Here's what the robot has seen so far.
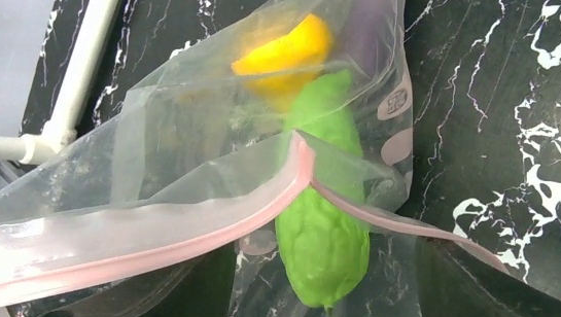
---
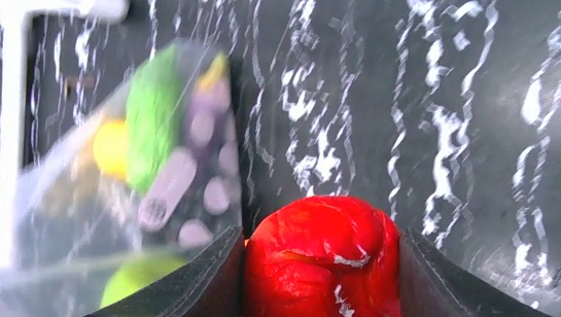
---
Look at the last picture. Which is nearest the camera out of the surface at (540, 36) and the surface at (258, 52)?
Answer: the surface at (540, 36)
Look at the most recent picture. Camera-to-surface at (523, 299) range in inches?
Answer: around 11.0 inches
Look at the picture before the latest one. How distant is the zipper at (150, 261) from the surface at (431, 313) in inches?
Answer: around 3.0 inches
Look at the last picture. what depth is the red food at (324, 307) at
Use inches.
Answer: around 4.8 inches
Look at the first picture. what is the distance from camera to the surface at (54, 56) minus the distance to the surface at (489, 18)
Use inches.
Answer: around 12.3 inches
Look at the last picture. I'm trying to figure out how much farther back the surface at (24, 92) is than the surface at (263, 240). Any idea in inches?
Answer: around 19.3 inches
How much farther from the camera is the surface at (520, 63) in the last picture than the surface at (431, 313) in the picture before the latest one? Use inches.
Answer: 6.2 inches
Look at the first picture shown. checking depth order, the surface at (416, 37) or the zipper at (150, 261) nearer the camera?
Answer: the zipper at (150, 261)
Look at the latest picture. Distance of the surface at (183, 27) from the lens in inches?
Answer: around 18.0 inches
